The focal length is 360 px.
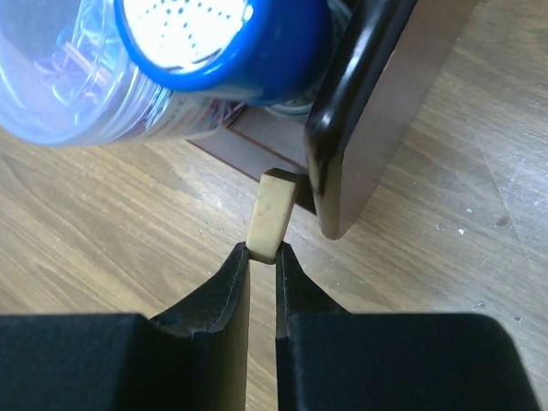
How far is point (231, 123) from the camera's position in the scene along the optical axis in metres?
0.12

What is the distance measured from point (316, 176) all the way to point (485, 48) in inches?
5.43

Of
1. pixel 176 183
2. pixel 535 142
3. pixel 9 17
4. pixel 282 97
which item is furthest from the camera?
pixel 176 183

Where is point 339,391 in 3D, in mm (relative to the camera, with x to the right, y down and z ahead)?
(6, 16, 30)

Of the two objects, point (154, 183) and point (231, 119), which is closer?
point (231, 119)

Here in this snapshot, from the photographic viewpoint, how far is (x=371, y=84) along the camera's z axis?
6.3 centimetres

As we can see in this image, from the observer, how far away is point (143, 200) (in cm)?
25.1

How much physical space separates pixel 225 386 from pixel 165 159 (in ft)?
0.64

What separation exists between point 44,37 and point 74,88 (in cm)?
2.0

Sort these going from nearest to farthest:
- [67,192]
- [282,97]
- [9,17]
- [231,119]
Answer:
[282,97] → [9,17] → [231,119] → [67,192]

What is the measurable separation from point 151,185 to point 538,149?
0.727 ft

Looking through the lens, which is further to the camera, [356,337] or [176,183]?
[176,183]

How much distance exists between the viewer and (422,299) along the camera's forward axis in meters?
0.19

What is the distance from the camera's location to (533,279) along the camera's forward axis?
6.62 inches

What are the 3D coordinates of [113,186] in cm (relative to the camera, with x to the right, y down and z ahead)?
(-11.5, -1.4, 26.0)

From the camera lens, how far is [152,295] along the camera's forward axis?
26.0 centimetres

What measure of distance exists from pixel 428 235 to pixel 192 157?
147 millimetres

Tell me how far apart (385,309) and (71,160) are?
0.24 metres

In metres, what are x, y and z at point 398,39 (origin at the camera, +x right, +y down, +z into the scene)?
(0.022, -0.030, 0.064)

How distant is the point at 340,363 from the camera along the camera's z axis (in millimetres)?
32

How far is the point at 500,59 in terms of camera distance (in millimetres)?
161

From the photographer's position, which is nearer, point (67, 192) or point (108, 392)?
point (108, 392)

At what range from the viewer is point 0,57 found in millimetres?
92
